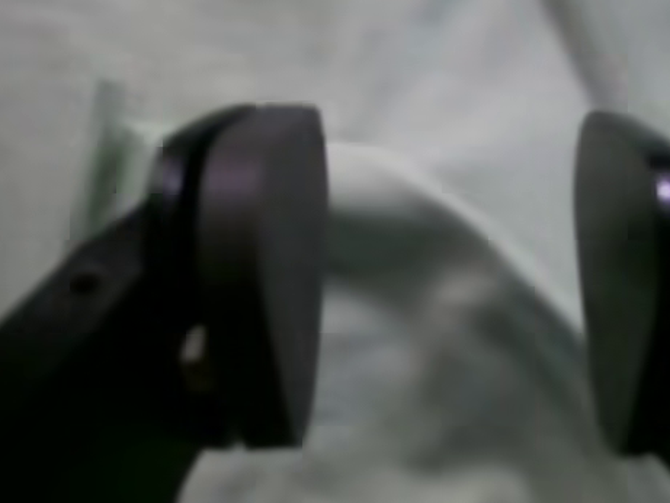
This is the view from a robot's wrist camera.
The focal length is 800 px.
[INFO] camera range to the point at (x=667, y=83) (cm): 17.4
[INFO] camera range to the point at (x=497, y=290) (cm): 16.7
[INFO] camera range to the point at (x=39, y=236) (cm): 26.6
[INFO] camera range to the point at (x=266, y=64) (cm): 23.8
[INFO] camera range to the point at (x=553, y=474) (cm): 16.3
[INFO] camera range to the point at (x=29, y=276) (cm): 26.2
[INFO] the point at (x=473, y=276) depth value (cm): 17.5
